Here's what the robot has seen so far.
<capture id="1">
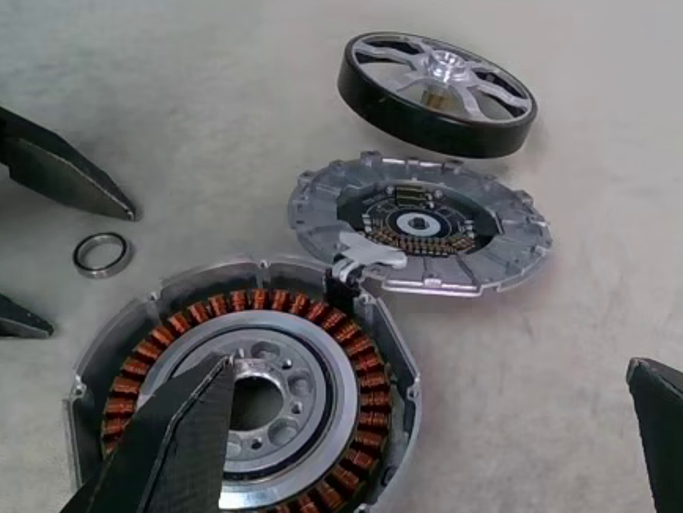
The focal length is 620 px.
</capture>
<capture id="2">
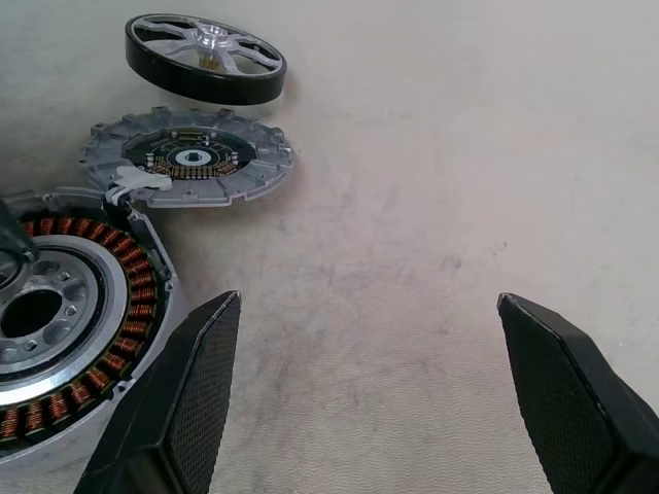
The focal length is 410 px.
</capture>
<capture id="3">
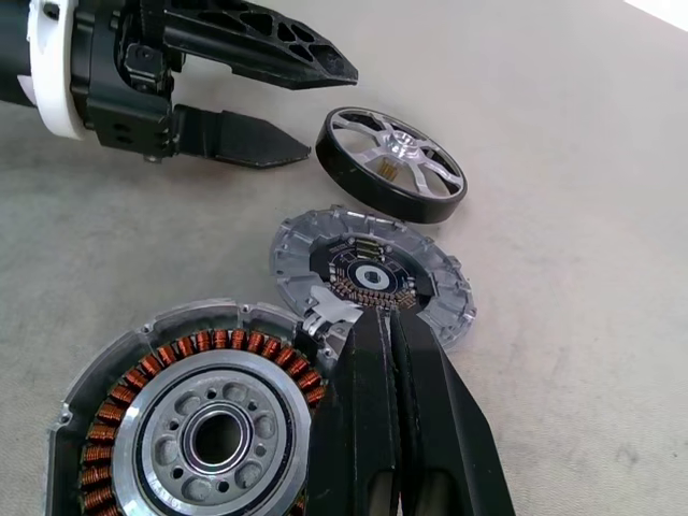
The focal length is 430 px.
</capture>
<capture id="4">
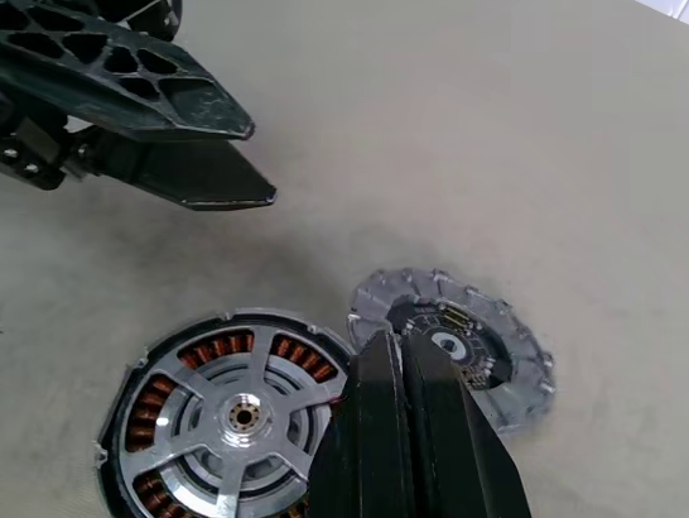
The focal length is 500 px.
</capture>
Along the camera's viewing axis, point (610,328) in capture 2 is 16.4 cm out.
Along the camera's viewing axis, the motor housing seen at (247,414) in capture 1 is 17.0 cm out.
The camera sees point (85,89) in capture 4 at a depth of 12.6 cm.
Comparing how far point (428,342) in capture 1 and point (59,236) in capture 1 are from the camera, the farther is point (59,236) in capture 1.
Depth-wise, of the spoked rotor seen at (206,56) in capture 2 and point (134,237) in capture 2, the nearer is point (134,237) in capture 2.
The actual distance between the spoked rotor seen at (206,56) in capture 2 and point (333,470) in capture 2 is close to 19.5 cm.
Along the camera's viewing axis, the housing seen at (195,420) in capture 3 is 13.1 cm out.
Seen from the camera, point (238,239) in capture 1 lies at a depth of 23.2 cm.
